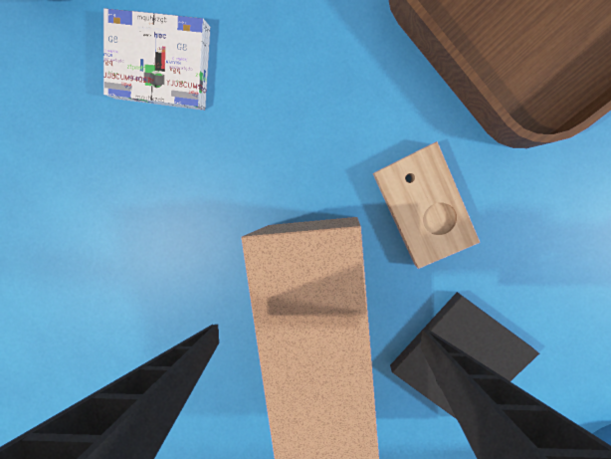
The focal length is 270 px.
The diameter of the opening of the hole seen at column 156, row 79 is 0.011 metres.
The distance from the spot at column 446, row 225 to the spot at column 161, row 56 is 0.239 metres.
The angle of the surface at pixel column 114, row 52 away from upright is 90 deg.
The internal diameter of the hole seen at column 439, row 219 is 0.023 metres.
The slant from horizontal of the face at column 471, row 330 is 0 deg.
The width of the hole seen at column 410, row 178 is 0.007 metres.
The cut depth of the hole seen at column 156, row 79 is 0.004 metres.
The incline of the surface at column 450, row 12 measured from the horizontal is 0 deg.
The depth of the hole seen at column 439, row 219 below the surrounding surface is 0.004 metres.
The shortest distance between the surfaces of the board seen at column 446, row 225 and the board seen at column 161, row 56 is 0.137 metres.
